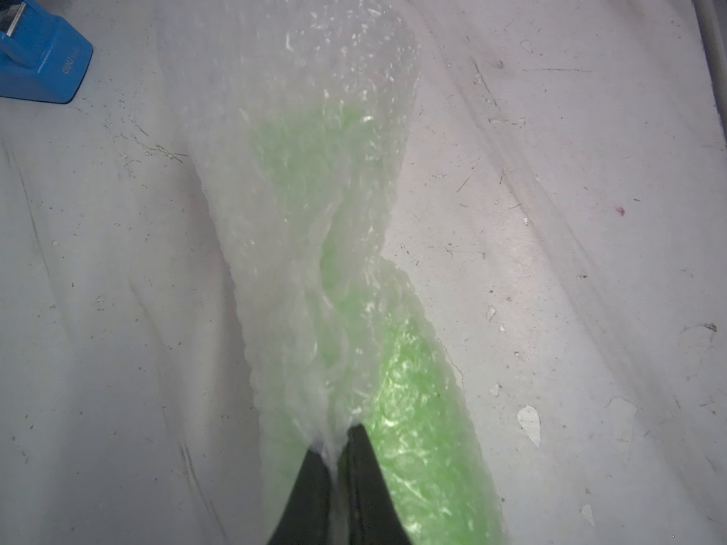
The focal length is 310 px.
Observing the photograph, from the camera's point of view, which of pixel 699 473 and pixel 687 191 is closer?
pixel 699 473

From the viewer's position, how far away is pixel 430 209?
19.4cm

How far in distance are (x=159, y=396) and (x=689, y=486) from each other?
28.9 centimetres

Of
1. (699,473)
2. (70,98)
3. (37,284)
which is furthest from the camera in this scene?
(70,98)

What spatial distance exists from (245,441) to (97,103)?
25.1cm

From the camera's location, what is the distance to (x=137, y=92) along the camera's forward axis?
216 mm

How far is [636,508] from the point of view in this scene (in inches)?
6.47

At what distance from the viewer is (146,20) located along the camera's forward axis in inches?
8.98

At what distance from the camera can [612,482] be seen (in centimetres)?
16.7

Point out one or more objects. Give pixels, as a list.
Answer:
- green glass (411, 400)
- bubble wrap (293, 237)

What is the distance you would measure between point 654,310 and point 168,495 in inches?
11.42

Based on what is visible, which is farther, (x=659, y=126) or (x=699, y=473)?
(x=659, y=126)

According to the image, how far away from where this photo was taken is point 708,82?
207mm

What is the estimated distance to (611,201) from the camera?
19.3 cm

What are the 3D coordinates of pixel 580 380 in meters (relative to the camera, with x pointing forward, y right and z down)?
(0.175, 0.118, 0.055)

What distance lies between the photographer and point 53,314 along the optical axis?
0.614 feet

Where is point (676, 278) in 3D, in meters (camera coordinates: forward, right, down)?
(0.185, 0.177, 0.003)
